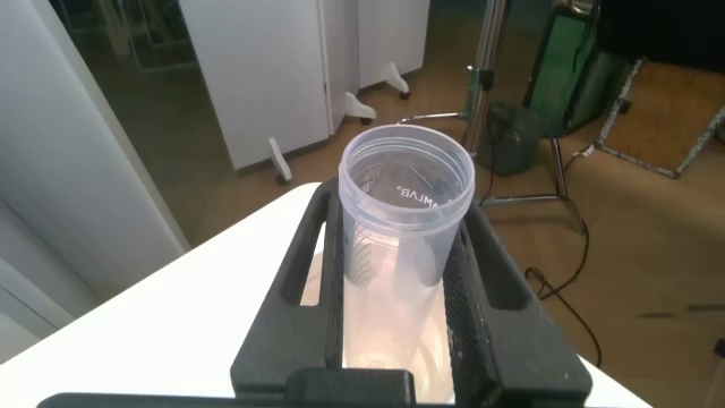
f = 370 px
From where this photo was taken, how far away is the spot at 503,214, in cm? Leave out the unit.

120.5

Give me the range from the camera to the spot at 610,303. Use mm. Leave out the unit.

988

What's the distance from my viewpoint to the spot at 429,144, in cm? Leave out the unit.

11.4

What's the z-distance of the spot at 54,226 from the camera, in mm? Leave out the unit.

825

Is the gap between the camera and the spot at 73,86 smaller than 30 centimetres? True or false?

False.

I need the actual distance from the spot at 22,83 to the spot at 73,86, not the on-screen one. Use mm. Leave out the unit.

71

